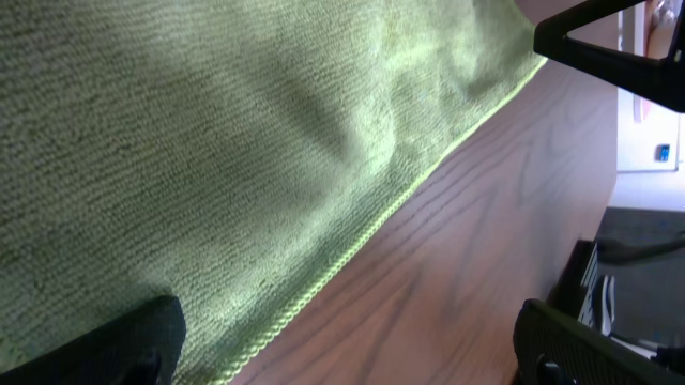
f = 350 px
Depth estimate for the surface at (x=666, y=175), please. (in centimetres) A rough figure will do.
The surface at (x=666, y=175) has a depth from the camera of 288 cm.
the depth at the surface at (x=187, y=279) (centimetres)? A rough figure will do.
Along the camera's viewing axis, the surface at (x=187, y=279) is 10 cm out.
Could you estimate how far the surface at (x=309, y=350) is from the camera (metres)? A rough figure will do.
Relative to the camera, the surface at (x=309, y=350) sits at a depth of 0.14 m.
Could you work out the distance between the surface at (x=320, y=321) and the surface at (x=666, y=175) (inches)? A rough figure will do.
From the surface at (x=320, y=321) to the surface at (x=666, y=175) it is 152 in.
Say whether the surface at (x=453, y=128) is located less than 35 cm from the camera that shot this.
Yes
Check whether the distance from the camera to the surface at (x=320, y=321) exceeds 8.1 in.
No
